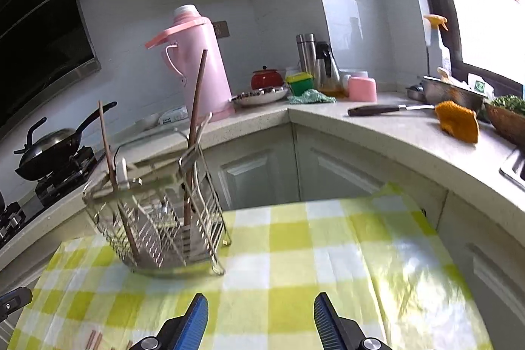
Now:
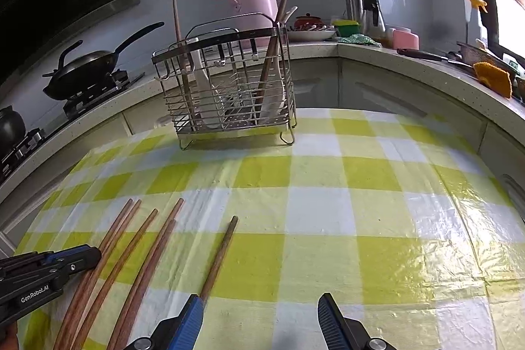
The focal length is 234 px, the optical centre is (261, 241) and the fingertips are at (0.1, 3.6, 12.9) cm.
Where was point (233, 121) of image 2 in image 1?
[167, 260]
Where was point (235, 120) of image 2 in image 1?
[168, 259]
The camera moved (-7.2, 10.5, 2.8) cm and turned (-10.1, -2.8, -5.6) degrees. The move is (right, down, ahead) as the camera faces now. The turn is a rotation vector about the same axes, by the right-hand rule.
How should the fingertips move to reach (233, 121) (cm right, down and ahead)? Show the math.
Match in image 1: (167, 260)
Lens distortion: too large to triangulate
Estimated depth ≈ 25.4 cm
Right of the camera ≈ -3.4 cm
Down from the camera ≈ -14.6 cm
Offset = (right, down, depth) - fingertips = (-3.4, -14.6, 25.4) - (0.1, 3.6, 12.9) = (-3.5, -18.2, 12.5) cm
Between the fingers? no
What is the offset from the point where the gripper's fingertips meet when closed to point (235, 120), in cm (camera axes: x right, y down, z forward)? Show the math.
Match in image 1: (168, 259)
Lens distortion: too large to triangulate
Estimated depth ≈ 25.6 cm
Right of the camera ≈ -3.2 cm
Down from the camera ≈ -14.8 cm
Offset = (right, down, depth) - fingertips = (-3.2, -14.8, 25.6) - (0.1, 3.6, 12.9) = (-3.3, -18.4, 12.7) cm
Between the fingers? no
